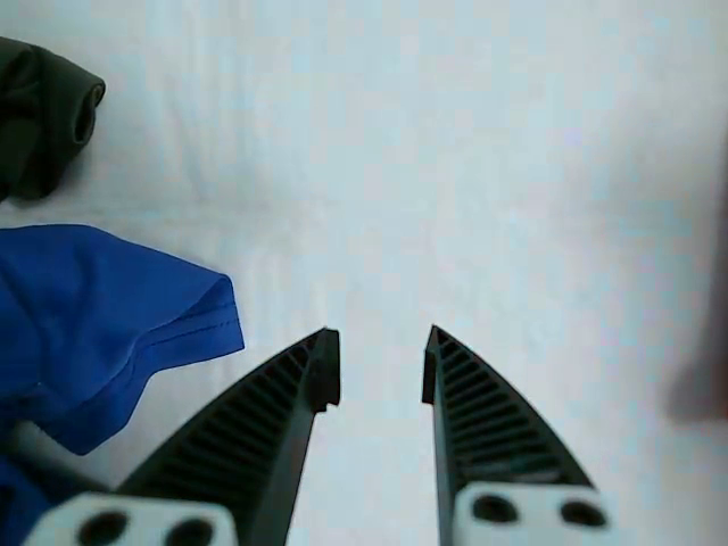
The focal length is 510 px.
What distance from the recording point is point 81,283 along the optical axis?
169 millimetres

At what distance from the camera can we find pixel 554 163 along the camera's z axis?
7.26 inches

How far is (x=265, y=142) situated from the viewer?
0.614ft

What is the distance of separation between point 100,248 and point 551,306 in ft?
0.528

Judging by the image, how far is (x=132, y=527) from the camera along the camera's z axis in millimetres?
70

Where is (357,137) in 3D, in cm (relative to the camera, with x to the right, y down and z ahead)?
(-0.2, -4.9, 18.6)

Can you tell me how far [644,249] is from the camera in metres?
0.188

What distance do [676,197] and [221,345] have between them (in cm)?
17.6

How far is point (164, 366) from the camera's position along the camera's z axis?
0.659 feet

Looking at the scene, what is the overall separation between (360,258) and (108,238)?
0.088 m

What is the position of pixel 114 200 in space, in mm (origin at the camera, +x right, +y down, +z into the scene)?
(-93, -27, 193)

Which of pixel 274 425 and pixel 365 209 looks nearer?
pixel 274 425

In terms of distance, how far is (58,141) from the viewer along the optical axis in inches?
6.43

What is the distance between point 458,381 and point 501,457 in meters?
0.023

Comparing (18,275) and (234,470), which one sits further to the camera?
(18,275)

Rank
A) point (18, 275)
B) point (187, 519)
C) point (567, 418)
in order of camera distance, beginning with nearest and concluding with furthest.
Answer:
point (187, 519), point (18, 275), point (567, 418)

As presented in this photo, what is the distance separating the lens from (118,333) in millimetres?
168

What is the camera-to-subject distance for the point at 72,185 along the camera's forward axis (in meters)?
0.193

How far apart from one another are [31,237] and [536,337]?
183 mm

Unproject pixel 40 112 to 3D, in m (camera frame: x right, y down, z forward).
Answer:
(-0.107, -0.053, 0.170)

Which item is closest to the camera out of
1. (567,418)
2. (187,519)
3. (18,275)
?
(187,519)

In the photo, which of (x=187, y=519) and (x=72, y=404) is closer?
(x=187, y=519)

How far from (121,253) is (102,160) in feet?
0.133
